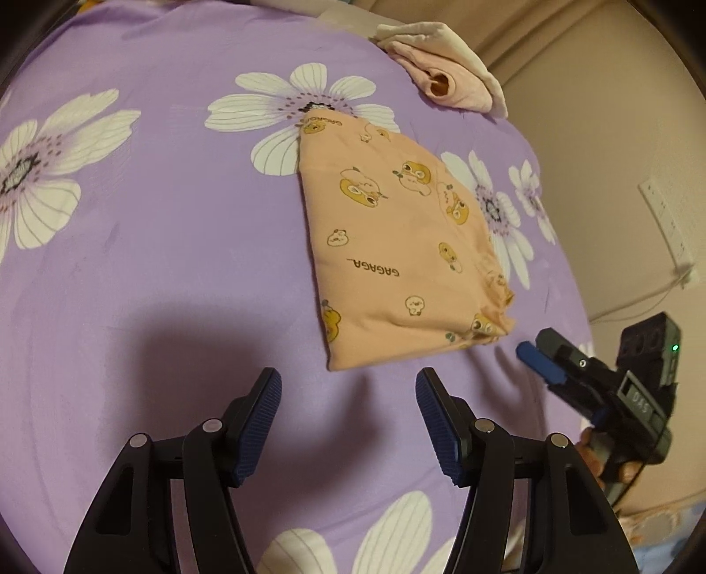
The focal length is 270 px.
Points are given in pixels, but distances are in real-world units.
The spot at pixel (331,372) and the spot at pixel (564,220) sit about 115 centimeters from each other.
The camera's distance to the spot at pixel (219,172) comes out to 17 centimeters.
In camera coordinates, the spot at pixel (523,261) has a depth of 36 centimeters.
